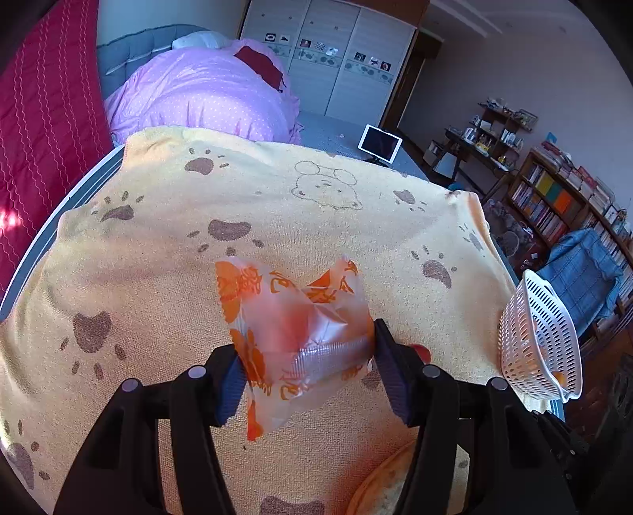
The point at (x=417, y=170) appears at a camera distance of 1693 mm.
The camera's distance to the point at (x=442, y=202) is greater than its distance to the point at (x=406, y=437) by 267 mm.
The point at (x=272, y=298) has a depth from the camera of 91 mm.
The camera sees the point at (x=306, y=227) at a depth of 262 mm.
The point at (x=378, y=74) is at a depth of 2669 mm.
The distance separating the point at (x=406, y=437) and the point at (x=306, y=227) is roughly 226 mm.
